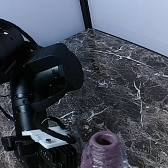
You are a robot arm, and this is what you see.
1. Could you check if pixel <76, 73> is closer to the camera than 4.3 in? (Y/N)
N.
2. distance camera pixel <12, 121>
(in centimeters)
~49.4 cm.
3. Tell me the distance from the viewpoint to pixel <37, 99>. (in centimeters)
~27.3 cm.
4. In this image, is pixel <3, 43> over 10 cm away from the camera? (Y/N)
Y.
